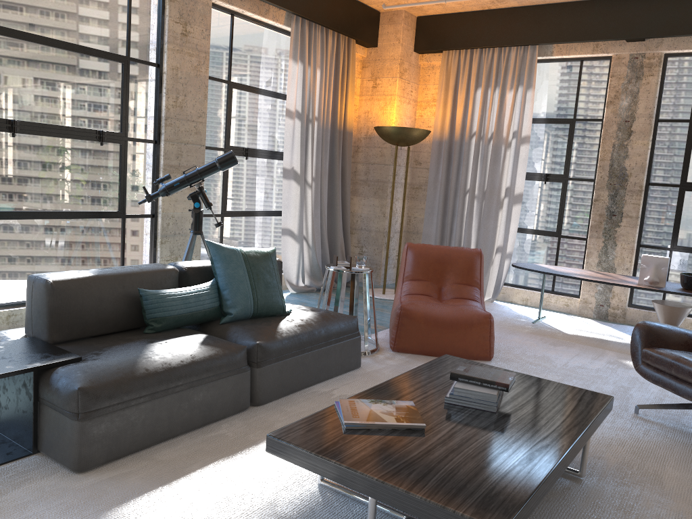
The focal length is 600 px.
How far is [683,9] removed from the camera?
5513 mm

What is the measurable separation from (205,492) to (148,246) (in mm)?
3190

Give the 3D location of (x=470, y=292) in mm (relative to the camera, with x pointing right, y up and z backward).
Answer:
(1016, -267, -4884)

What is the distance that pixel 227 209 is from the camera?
583cm

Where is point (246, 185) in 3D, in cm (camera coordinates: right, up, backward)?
(-100, 74, -600)

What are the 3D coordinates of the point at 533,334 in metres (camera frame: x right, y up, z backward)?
(1.67, -0.66, -5.33)

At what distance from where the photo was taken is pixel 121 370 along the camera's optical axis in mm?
2595

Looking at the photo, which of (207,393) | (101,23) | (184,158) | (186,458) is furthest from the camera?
(184,158)

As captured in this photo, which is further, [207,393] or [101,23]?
[101,23]

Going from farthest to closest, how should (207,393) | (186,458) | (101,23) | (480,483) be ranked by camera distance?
(101,23) → (207,393) → (186,458) → (480,483)

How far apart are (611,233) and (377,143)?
9.13 feet

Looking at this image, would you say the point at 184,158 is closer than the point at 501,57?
Yes

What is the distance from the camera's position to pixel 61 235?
4489 mm

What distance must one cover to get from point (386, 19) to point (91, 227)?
4196mm

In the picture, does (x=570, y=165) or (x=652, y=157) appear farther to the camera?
(x=570, y=165)

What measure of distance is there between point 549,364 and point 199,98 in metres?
3.65

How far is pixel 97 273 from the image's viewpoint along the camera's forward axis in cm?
306

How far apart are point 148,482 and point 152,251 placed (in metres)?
3.07

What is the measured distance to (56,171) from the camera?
14.4 feet

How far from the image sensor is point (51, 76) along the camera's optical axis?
14.0 feet

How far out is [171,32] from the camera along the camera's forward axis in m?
4.94

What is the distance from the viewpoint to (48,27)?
4.19 m

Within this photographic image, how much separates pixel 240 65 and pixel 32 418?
4079 mm
